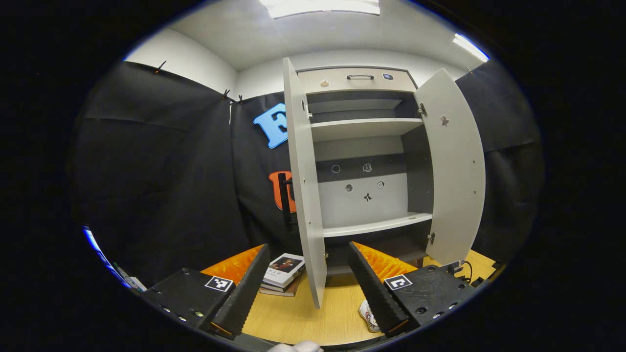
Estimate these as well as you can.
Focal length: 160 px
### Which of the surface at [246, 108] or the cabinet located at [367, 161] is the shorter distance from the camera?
the cabinet located at [367, 161]

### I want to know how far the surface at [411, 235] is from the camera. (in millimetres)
roughly 639 mm

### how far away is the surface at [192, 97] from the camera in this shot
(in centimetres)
roughly 62.3 cm

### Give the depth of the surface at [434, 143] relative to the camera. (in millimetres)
roughly 434 mm

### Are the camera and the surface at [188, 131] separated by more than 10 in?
yes

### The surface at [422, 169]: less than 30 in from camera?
yes

